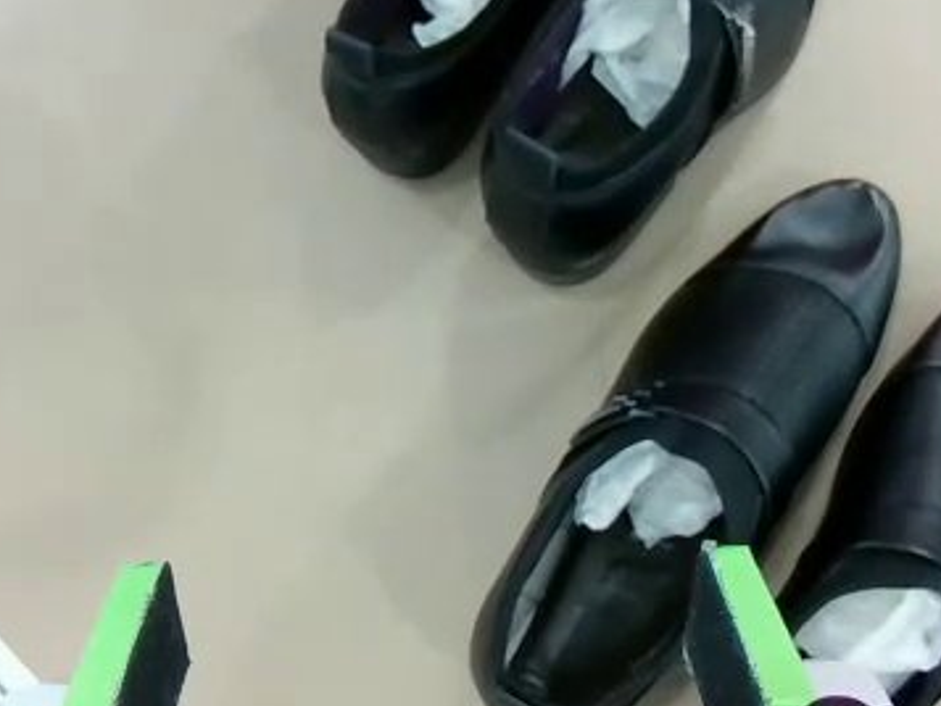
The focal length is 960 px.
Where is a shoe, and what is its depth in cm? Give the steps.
Position in the image: (734, 388)
Edges: (606, 401), (778, 514)
Apparent span = √((778 − 606)² + (514 − 401)²) = 206 px
Physical span ≈ 7.4 cm
Depth = focal length × physical span / apparent span = 960 × 7.4 / 206 = 34.5 cm
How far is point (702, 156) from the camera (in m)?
0.442
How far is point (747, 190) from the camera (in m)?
0.433
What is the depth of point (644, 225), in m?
0.412
